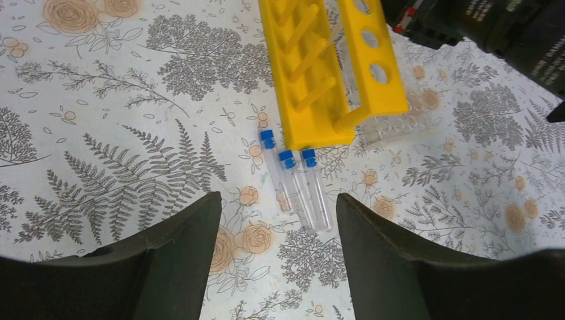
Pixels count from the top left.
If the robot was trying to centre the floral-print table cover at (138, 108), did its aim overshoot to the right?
yes
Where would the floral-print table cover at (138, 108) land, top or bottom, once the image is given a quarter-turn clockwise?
top
